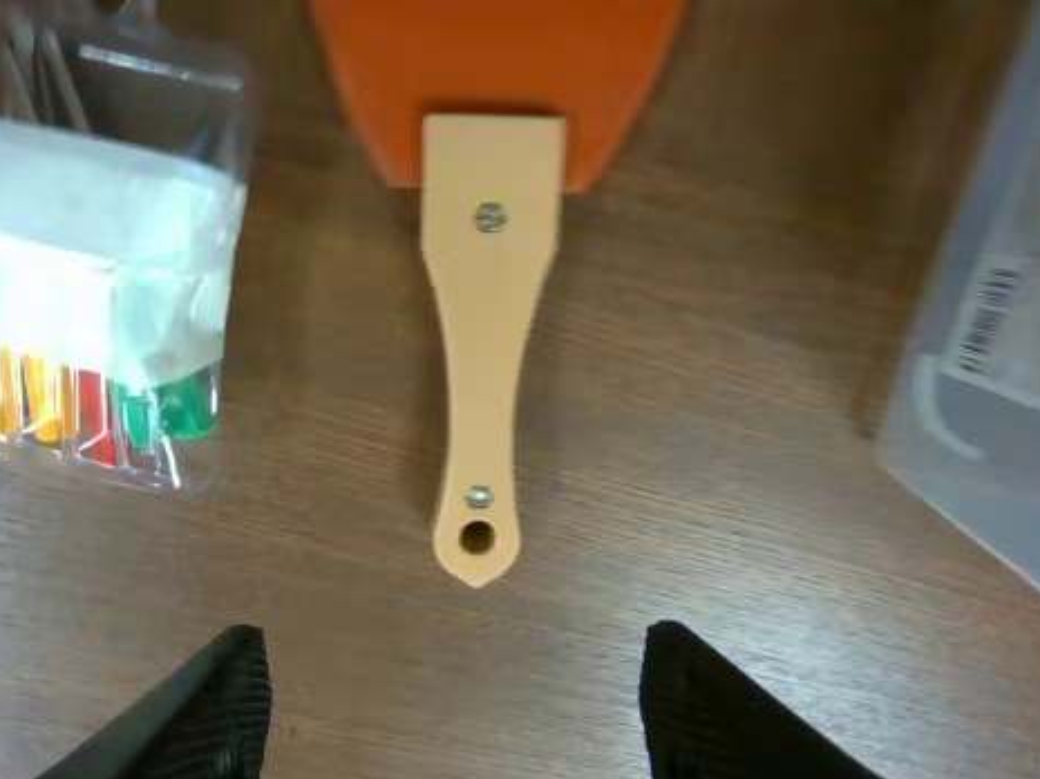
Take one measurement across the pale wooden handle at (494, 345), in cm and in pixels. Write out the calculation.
Actual size ≈ 12.5 cm
Opposite edges: (494, 117), (494, 576)
Apparent size = 576 - 117 = 459 px
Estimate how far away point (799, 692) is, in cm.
24.8
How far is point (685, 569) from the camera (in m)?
0.233
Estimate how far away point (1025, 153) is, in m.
0.199
